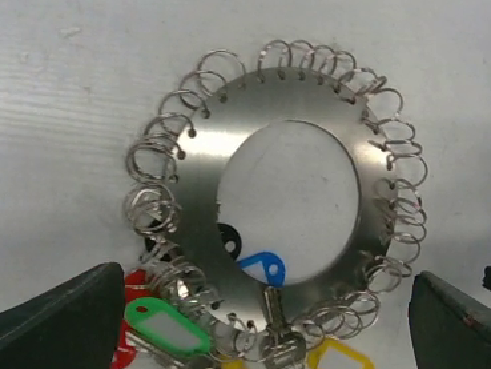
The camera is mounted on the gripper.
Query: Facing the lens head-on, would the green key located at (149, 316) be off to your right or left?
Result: Right.
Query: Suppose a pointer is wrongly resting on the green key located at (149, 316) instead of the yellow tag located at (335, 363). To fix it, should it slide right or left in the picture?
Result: Right.
